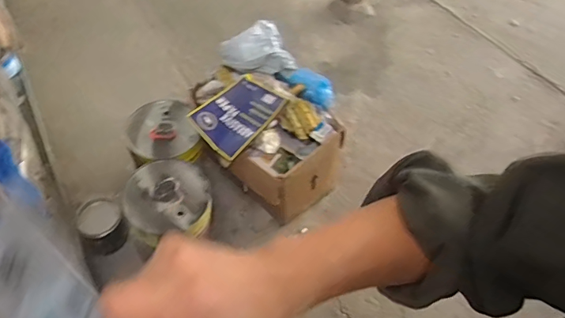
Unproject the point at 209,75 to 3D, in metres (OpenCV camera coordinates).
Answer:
(-0.278, -0.317, 1.650)

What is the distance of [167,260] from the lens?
0.842ft

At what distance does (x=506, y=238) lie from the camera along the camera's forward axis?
0.324 meters

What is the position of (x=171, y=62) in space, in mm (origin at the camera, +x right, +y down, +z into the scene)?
(-573, -492, 2200)

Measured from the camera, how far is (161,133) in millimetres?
1481

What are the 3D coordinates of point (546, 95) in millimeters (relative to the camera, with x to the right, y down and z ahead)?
(1181, -298, 2139)

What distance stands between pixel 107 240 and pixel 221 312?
140.5 centimetres

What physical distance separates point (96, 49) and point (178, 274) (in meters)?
2.122

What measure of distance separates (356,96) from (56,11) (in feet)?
5.603

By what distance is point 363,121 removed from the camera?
199.1cm

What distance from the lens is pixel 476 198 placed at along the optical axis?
36.7 cm

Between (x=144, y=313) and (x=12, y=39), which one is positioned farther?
(x=12, y=39)

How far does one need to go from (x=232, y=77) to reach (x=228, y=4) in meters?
0.893

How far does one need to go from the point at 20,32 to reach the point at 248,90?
1435 millimetres

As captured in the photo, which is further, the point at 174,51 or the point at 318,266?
the point at 174,51

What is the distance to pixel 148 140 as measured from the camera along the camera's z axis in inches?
58.67

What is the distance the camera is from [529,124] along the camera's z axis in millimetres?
2051

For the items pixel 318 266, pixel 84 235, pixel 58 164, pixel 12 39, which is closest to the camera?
pixel 318 266

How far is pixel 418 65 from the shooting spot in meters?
2.226

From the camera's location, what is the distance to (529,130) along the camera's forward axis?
2.035m

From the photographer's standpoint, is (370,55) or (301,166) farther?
(370,55)

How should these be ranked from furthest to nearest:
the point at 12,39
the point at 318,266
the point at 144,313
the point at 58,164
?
1. the point at 12,39
2. the point at 58,164
3. the point at 318,266
4. the point at 144,313

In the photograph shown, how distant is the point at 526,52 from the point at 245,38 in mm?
1510
